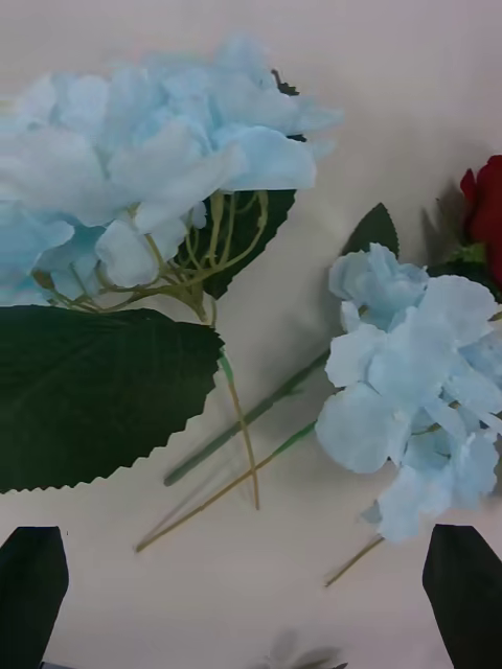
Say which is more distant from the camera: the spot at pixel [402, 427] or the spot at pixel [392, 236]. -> the spot at pixel [392, 236]
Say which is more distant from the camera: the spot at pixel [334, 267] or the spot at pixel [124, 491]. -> the spot at pixel [124, 491]
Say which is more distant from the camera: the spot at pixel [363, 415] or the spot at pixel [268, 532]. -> the spot at pixel [268, 532]
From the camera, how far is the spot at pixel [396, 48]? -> 213 mm
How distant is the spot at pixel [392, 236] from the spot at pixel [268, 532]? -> 253 mm
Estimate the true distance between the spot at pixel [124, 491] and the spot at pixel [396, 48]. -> 317 mm
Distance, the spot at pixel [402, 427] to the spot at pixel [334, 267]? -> 98 mm
